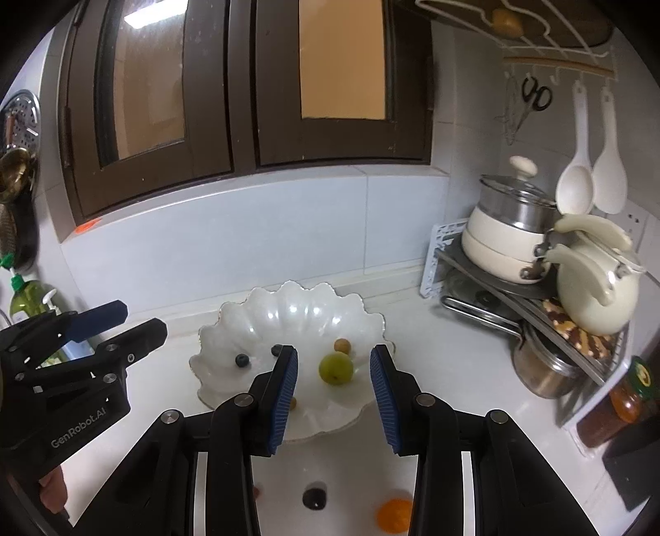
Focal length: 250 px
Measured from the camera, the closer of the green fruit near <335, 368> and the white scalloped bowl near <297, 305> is the green fruit.
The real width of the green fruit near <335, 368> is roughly 5.0 cm.
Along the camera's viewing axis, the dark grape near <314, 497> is 20.1 cm out.
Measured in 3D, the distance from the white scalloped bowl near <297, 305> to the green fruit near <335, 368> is 15.3 cm.
